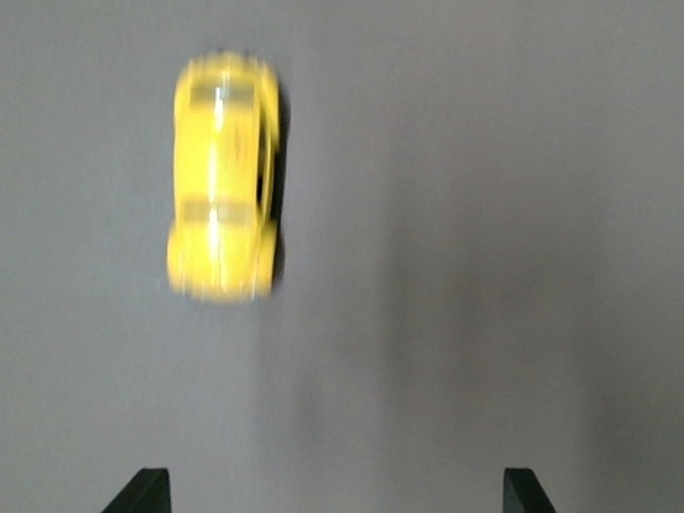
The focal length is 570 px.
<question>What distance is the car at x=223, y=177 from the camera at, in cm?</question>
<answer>23.5 cm</answer>
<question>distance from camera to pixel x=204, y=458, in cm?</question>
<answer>27.6 cm</answer>
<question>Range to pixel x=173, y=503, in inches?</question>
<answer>10.9 in</answer>
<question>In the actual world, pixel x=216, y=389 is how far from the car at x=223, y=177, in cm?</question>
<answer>10.5 cm</answer>
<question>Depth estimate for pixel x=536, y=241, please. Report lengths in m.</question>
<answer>0.275 m</answer>
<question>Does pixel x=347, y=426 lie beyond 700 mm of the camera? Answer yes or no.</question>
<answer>no</answer>
